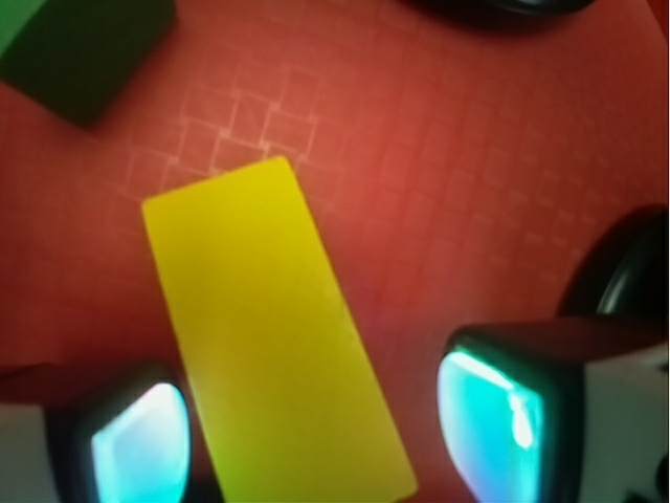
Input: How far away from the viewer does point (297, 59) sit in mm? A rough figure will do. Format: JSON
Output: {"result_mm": 70}
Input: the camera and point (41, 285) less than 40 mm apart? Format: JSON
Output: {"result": false}
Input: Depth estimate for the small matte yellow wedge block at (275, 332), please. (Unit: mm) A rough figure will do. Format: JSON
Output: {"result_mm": 58}
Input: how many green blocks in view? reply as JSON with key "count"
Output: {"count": 1}
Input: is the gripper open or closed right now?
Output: It's open, with a wide gap between the two fingers.
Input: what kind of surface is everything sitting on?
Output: A red surface with a woven-looking texture.
